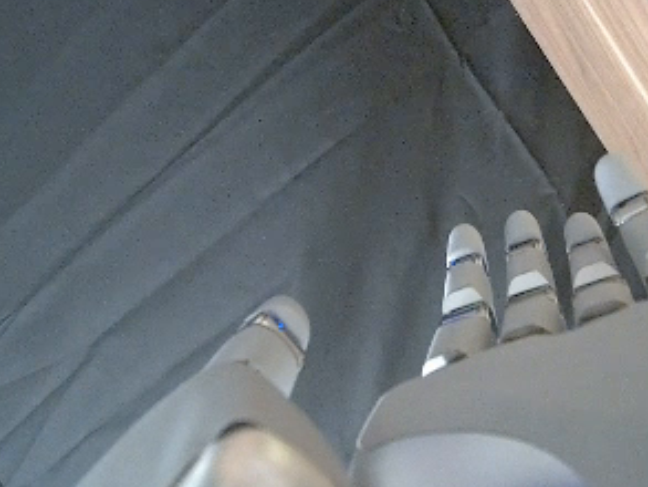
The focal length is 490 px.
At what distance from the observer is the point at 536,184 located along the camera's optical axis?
560mm

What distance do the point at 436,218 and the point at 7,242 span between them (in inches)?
19.65

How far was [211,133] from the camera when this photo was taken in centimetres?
61.4

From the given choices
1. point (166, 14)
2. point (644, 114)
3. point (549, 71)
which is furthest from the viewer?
point (166, 14)

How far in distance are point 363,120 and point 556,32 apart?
0.237 m

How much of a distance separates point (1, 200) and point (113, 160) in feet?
0.455

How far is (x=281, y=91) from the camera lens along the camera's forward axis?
59.4 cm

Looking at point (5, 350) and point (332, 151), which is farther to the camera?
point (5, 350)

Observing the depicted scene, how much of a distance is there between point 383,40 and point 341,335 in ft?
1.072

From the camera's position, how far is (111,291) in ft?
2.168

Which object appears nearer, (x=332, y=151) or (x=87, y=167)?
(x=332, y=151)

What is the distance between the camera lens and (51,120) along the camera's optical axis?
654 mm

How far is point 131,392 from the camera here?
2.199 ft

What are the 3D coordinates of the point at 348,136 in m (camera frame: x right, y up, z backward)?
(0.033, 0.117, -0.589)

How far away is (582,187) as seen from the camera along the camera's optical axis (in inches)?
21.56

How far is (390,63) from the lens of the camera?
1.885 ft

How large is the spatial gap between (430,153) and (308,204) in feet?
0.508

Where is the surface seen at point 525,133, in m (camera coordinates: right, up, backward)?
(0.245, 0.123, -0.558)

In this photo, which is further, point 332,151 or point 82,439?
point 82,439

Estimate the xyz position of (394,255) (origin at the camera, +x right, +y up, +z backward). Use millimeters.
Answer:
(89, -13, -594)

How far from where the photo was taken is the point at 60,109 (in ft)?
2.134

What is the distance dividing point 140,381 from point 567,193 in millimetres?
554

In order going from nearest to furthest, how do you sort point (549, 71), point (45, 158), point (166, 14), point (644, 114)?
point (644, 114)
point (549, 71)
point (166, 14)
point (45, 158)
